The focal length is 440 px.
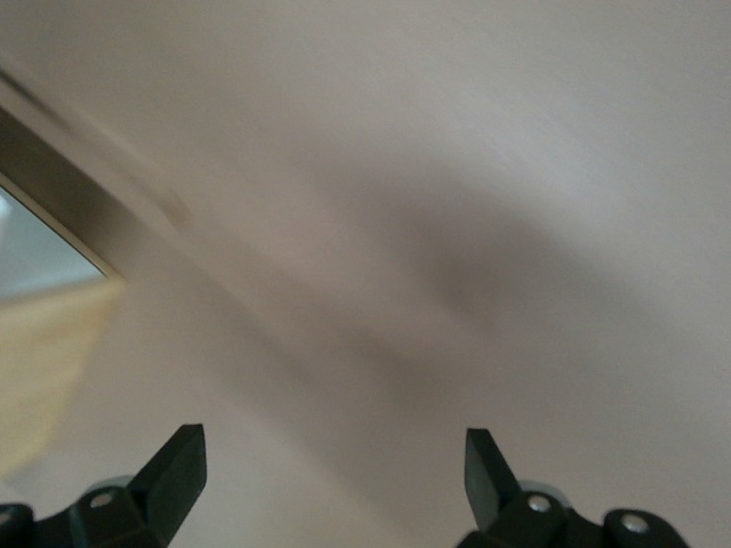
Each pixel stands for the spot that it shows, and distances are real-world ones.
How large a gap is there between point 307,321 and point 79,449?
0.322 meters

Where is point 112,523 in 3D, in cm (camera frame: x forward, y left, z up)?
(9.8, 5.7, -5.6)

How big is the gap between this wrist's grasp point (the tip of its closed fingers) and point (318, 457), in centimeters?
23.6

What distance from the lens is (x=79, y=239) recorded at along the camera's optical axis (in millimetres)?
407

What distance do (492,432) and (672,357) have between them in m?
0.129

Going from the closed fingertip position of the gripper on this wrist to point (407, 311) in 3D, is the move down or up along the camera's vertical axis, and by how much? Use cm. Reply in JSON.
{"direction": "up", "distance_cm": 3.4}

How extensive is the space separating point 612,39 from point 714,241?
134 millimetres

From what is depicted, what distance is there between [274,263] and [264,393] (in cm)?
11.6

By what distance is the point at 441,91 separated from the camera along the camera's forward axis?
0.288 metres

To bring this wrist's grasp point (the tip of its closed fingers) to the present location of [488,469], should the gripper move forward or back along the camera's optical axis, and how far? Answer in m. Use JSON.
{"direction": "back", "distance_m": 0.043}

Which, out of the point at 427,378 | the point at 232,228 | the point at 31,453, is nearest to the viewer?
the point at 427,378

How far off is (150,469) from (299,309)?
234mm

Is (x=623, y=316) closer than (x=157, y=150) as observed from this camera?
Yes

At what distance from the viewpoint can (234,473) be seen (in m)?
0.409

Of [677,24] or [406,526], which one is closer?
[677,24]

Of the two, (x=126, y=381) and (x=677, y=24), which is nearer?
(x=677, y=24)

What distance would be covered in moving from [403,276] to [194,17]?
0.250 metres

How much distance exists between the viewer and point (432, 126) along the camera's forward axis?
0.966ft

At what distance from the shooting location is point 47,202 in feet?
1.344

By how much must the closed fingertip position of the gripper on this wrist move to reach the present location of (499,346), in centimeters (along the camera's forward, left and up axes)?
(14.7, -10.3, 1.0)

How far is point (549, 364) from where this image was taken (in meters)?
0.304

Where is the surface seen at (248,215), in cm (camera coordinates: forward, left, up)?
(34.9, 9.5, 4.8)

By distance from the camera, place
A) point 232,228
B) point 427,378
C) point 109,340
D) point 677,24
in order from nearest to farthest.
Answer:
1. point 677,24
2. point 427,378
3. point 232,228
4. point 109,340

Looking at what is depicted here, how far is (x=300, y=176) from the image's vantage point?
33.0cm

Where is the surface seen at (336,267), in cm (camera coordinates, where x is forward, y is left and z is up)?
(33.6, 2.4, 0.6)

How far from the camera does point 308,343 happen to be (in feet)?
1.169

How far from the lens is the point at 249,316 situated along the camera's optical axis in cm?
36.8
